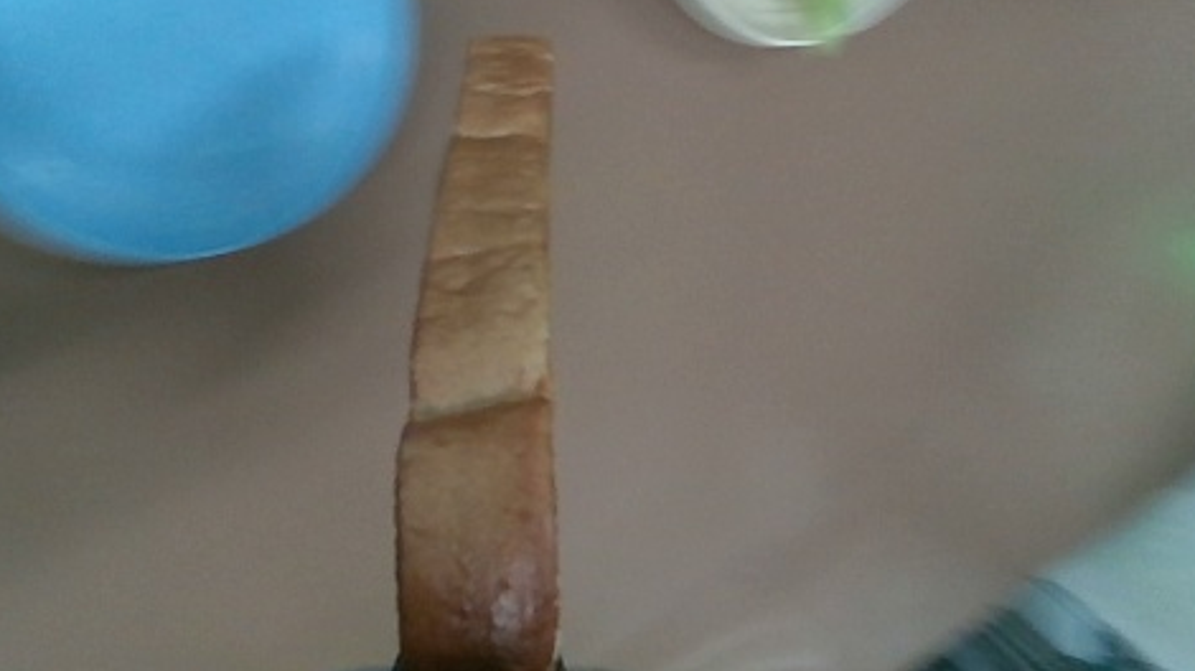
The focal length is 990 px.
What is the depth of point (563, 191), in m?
0.54
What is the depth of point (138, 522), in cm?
51.7
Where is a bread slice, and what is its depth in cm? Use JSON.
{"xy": [476, 535], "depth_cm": 11.5}
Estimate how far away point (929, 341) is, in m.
0.73
